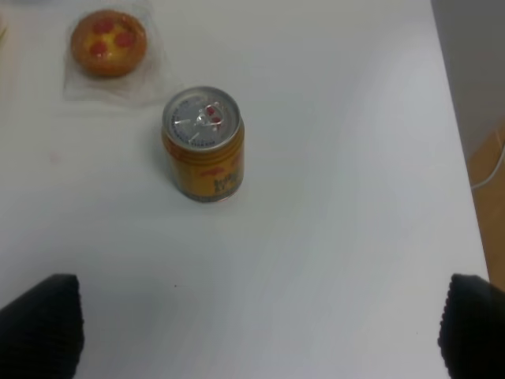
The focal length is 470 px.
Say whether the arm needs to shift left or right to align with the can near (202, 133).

Left.

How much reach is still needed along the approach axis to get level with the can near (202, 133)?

24.9cm along the approach axis.

